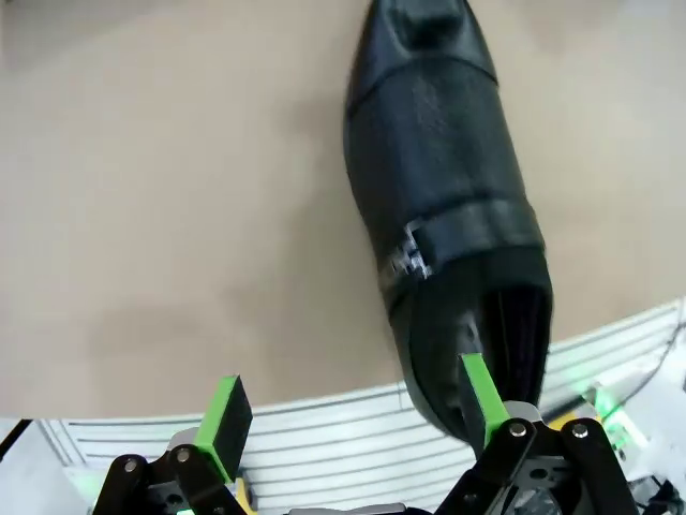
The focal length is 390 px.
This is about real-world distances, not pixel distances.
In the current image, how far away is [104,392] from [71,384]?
0.110 ft

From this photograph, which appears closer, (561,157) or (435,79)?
(435,79)

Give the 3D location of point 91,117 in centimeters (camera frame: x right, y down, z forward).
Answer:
(-16.3, -9.4, 19.8)

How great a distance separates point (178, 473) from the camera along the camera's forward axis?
0.089 metres

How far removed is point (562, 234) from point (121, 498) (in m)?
0.291

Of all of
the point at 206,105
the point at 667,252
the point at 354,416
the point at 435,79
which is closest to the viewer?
the point at 435,79

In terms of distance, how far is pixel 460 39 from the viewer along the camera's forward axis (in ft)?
0.563

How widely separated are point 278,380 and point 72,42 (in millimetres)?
278

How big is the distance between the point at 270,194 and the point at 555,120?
0.198 metres

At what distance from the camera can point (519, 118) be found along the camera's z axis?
0.227 meters

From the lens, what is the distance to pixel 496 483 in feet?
0.248

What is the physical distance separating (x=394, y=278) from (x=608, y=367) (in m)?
0.489

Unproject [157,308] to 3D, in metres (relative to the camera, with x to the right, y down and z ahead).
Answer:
(-0.128, 0.030, 0.240)

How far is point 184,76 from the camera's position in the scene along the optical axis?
20.0 centimetres

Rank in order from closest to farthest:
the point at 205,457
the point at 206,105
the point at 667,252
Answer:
the point at 205,457 → the point at 206,105 → the point at 667,252

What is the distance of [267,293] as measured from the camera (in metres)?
0.244

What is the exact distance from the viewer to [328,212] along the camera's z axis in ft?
0.765

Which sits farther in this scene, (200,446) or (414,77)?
(414,77)

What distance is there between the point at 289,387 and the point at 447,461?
346mm

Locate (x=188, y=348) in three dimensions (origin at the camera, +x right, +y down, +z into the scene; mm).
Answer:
(-110, 58, 250)

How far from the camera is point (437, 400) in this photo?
183mm

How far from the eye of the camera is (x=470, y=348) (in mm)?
167
